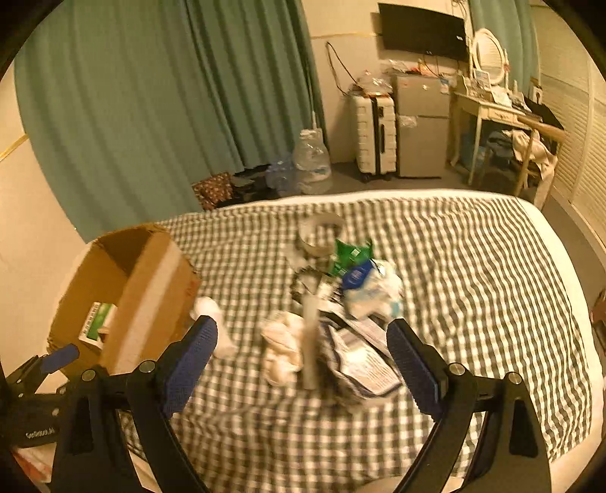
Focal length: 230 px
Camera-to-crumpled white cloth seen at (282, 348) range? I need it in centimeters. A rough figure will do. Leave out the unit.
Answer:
27
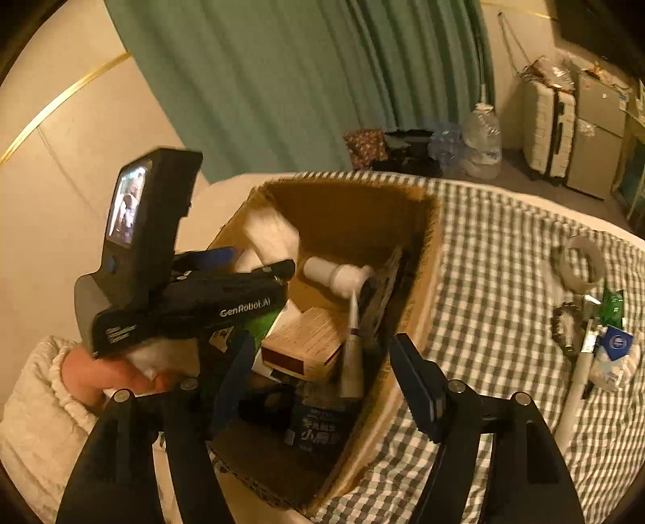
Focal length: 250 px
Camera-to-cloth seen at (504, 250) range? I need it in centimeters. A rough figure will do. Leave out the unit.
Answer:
26
